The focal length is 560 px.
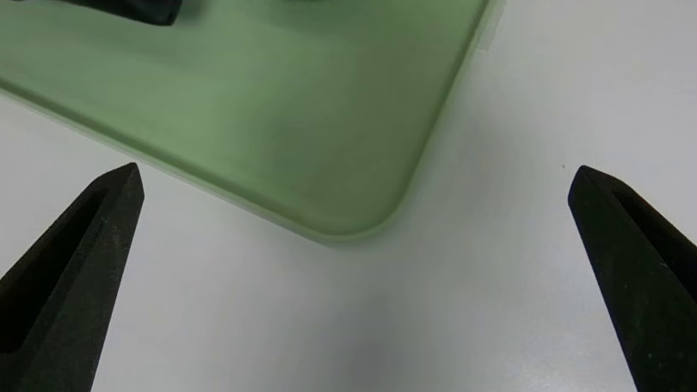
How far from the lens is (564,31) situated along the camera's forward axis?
26.0 centimetres

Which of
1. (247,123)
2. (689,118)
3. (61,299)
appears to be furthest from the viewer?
(247,123)

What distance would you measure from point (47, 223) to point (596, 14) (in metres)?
0.296

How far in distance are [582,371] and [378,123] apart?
0.141 m

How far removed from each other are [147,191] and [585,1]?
23.0 centimetres

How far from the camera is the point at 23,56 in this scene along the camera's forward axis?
12.23 inches

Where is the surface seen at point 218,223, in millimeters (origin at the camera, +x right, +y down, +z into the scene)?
(-66, 14, 279)

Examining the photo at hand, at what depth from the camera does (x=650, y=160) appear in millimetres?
247

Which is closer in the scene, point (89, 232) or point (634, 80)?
point (89, 232)

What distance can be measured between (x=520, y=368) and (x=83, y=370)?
0.204 metres

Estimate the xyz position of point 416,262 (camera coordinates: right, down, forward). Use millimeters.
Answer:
(30, 31, 259)

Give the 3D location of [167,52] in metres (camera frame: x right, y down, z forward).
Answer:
(-0.097, -0.077, 0.293)

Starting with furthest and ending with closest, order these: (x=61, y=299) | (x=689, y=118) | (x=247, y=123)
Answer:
1. (x=247, y=123)
2. (x=689, y=118)
3. (x=61, y=299)

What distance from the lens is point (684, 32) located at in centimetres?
25.2

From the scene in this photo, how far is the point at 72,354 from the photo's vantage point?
8.0cm

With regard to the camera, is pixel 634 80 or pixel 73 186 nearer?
pixel 634 80

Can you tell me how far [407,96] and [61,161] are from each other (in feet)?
0.630

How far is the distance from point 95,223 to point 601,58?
0.234m

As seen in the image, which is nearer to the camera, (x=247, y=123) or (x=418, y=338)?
(x=418, y=338)

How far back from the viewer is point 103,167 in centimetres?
29.4

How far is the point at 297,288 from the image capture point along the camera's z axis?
10.54 inches

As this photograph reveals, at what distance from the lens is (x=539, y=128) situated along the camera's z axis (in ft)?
0.844

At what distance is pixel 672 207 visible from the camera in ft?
0.800
